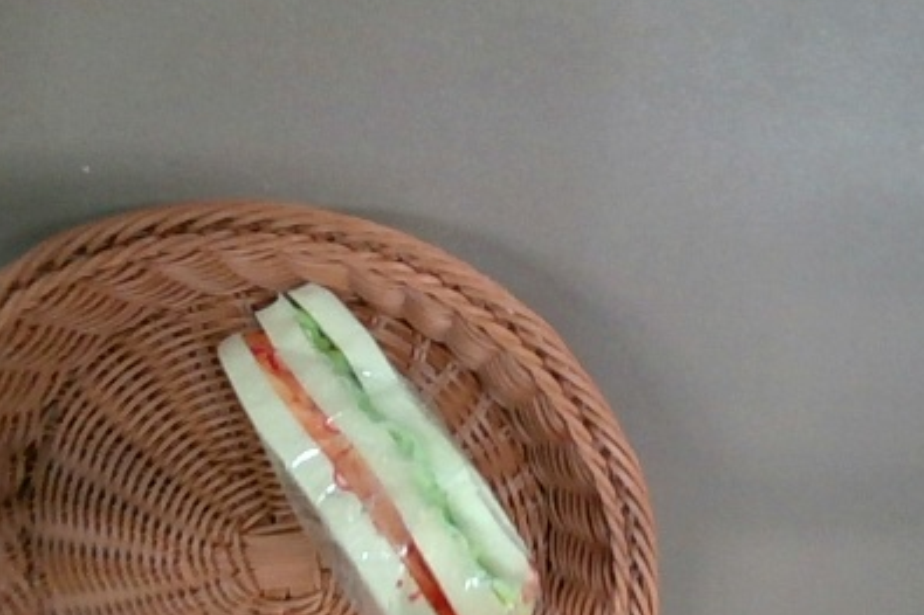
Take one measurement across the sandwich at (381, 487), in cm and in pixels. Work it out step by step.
True size: about 4.9 cm
Opposite edges: (325, 531), (448, 435)
Size in pixels = sqrt((448 - 325)^2 + (531 - 435)^2) = 156 px
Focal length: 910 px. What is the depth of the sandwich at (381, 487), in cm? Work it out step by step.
Depth = focal length * true size / size in pixels = 910 * 4.9 / 156 = 28.6 cm
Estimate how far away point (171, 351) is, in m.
0.353
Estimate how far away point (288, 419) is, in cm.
30.4
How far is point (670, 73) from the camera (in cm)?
33.2
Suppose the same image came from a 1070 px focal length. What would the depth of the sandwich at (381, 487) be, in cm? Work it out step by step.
Depth = focal length * true size / size in pixels = 1070 * 4.9 / 156 = 33.6 cm
